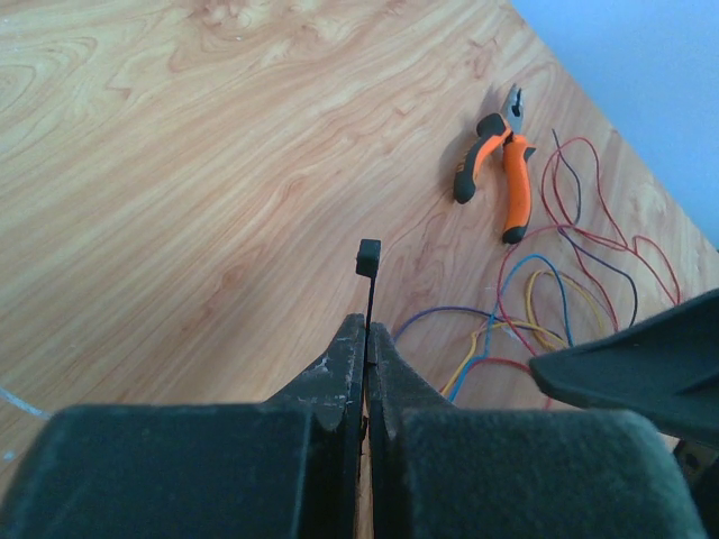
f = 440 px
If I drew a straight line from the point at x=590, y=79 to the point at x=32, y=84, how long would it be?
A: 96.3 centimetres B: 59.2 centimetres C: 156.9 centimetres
B
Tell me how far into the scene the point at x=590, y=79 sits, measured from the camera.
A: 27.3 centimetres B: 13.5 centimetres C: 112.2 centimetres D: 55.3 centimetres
D
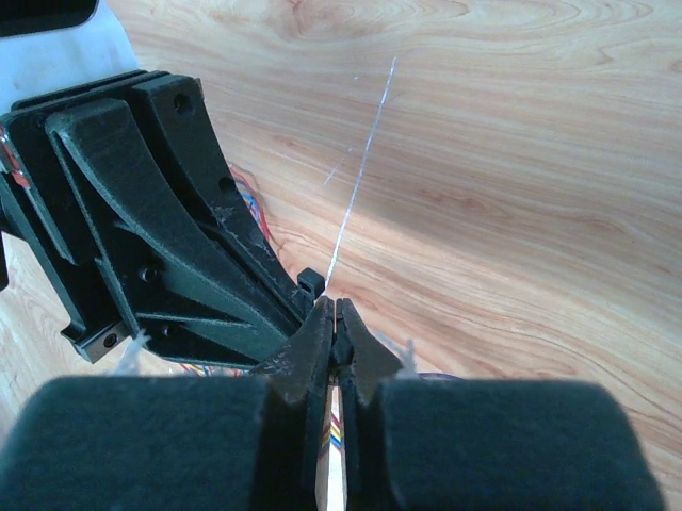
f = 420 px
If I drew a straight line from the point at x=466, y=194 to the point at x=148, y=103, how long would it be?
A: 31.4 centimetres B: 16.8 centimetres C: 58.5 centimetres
B
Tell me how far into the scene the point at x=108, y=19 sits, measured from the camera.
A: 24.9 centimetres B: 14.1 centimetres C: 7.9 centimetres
B
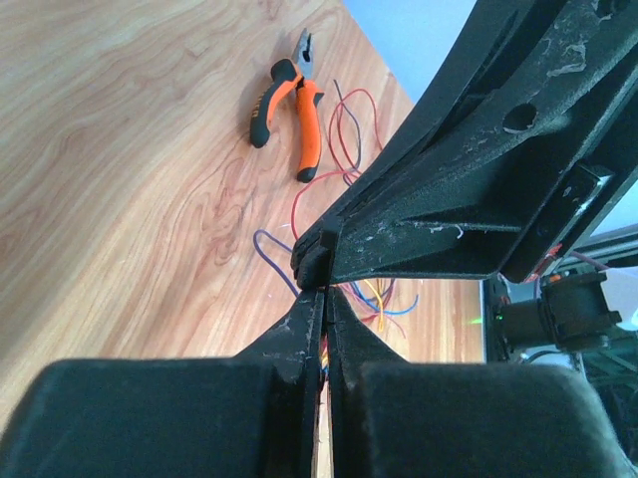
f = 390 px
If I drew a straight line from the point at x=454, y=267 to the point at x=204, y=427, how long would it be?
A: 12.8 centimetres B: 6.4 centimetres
A
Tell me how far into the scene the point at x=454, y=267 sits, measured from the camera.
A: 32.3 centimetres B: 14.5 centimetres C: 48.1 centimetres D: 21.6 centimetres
B
